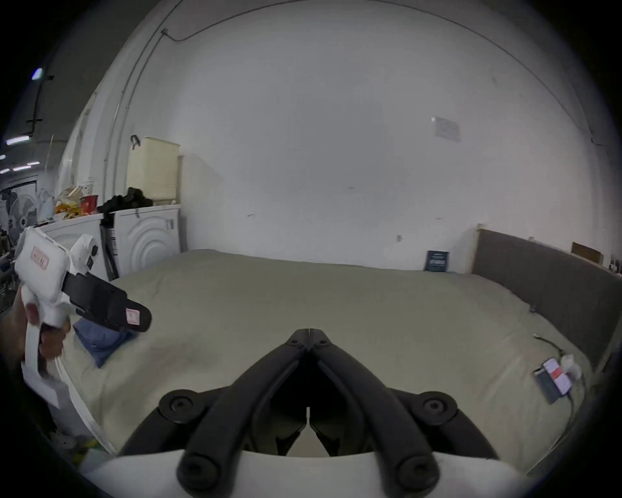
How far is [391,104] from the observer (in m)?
0.875

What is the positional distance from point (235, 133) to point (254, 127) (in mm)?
156

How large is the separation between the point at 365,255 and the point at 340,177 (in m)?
0.500

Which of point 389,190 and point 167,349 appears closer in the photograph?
point 167,349

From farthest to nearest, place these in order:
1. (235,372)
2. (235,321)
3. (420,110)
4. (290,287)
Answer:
(420,110), (290,287), (235,321), (235,372)

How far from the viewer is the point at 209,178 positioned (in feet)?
3.882

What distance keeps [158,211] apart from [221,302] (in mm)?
922

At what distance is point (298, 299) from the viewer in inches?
25.43

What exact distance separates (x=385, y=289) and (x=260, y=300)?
520 millimetres

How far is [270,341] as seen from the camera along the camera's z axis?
41.5 cm

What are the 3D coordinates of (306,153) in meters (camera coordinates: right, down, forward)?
(-0.028, -0.596, 1.048)

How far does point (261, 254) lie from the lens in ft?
4.022

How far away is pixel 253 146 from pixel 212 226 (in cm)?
65.6

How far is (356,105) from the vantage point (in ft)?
3.016

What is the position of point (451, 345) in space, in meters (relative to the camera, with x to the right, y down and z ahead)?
(0.387, 0.264, 0.365)

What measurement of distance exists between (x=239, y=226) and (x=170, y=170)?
2.439 ft

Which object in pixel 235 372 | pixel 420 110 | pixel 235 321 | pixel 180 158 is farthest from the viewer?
pixel 180 158

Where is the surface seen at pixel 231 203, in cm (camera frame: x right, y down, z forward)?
(-56.0, -32.3, 119.3)

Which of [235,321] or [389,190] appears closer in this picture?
[235,321]

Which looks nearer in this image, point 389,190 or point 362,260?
point 389,190

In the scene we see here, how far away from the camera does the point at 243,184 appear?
1.153 metres

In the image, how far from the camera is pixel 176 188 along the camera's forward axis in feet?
3.794

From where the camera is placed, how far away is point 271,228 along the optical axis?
3.874ft
